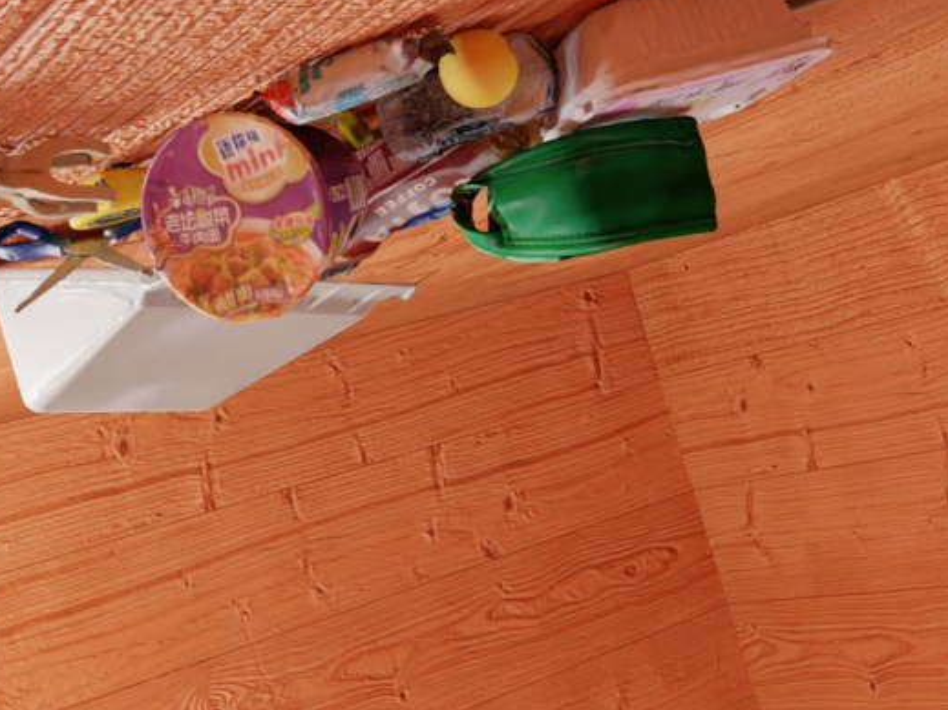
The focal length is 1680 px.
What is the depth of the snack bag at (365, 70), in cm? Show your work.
Endpoints: (267, 106), (449, 43)
Real size ≈ 9.4 cm
Size in pixels = √((449 - 267)² + (106 - 43)²) = 193 px
Distance from the camera = focal length · real size / size in pixels = 1680 · 9.4 / 193 = 81.8 cm
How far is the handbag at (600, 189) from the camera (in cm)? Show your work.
Endpoints: (452, 215), (709, 167)
Real size ≈ 14.7 cm
Size in pixels = √((709 - 452)² + (215 - 167)²) = 261 px
Distance from the camera = focal length · real size / size in pixels = 1680 · 14.7 / 261 = 94.6 cm
